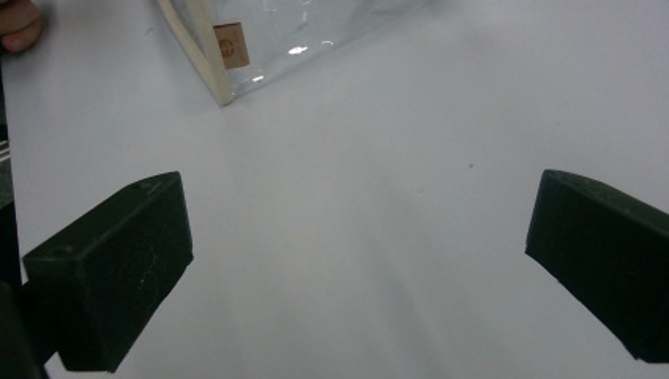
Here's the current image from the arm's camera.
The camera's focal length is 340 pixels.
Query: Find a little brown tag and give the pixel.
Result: [229, 45]
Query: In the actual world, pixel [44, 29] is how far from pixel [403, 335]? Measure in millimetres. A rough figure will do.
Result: Best guess: 408 mm.
